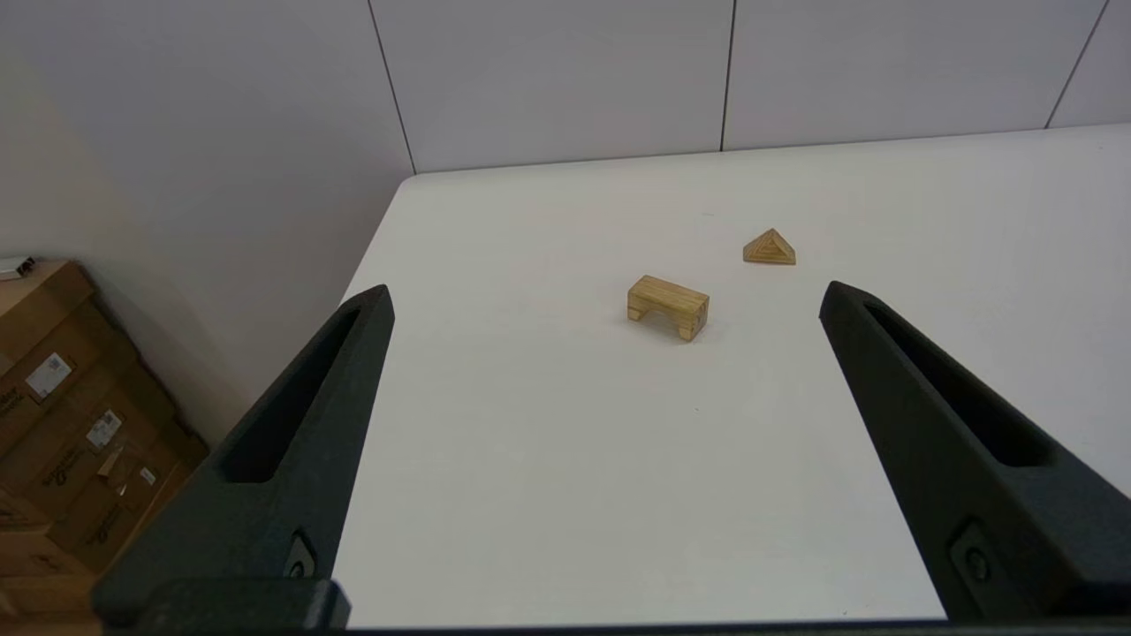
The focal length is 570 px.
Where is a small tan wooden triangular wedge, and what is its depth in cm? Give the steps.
Pixel: (767, 250)
Edges: (746, 244), (791, 247)
Span in pixels = √((791 - 746)² + (247 - 244)²) = 45 px
Actual span ≈ 4.1 cm
Distance from the camera = focal length × actual span / span in pixels = 570 × 4.1 / 45 = 51.9 cm
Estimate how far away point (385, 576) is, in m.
0.332
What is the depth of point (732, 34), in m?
0.625
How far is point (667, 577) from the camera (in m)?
0.322
